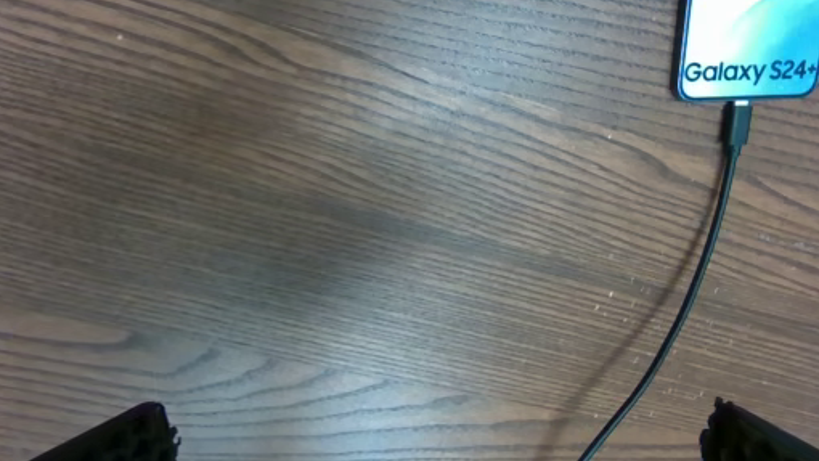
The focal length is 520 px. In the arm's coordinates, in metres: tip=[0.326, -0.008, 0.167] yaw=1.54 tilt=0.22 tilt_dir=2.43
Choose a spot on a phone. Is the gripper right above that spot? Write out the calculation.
Phone: pixel (757, 5)
Going straight down, the gripper lands at: (374, 218)
Offset right in the image ≈ 0.182 m
Offset up in the image ≈ 0.104 m
Image right, in the arm's axes = (cos(yaw), sin(yaw)) = (cos(1.54), sin(1.54)) = (0.031, 1.000)
Image up, in the arm's axes = (-sin(yaw), cos(yaw)) = (-1.000, 0.031)
Move = offset right · image right + offset up · image up = 0.182 · (0.031, 1.000) + 0.104 · (-1.000, 0.031) = (-0.098, 0.185) m
Goal = tip + move = (0.326, -0.008) + (-0.098, 0.185) = (0.228, 0.177) m
Length of the move = √((-0.098)² + 0.185²) = 0.209 m
Lined up (within 0.02 m)? 0.209 ≥ 0.02, so no
